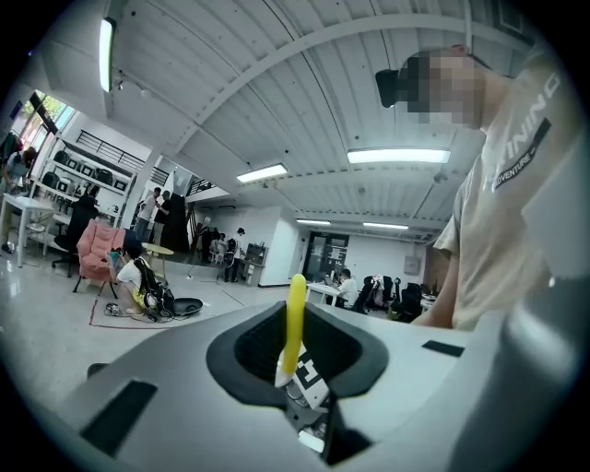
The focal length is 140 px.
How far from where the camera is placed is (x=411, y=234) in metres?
4.020

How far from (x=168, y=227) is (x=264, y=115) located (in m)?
5.899

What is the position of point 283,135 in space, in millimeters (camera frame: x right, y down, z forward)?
(-164, -1526, 1832)

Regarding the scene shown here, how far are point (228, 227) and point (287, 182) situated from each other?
3624 mm

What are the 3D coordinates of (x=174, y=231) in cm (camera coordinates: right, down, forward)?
(-506.0, -16.5, 482.3)

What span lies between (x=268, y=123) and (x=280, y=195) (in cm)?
227.9

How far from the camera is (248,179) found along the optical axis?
2.543 m

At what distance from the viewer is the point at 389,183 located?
7.505ft

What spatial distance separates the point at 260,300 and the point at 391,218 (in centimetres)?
418.2

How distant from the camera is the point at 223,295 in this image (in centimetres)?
275.9

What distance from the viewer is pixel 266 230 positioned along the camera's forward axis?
15.027 ft

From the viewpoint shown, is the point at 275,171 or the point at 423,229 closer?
the point at 275,171

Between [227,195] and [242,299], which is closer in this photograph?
[242,299]

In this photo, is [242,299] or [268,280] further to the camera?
[268,280]

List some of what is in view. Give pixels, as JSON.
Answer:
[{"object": "brush", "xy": [296, 309]}]

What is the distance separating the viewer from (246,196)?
4449 mm

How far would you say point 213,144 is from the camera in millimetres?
2172

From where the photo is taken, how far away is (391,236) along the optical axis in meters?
4.510
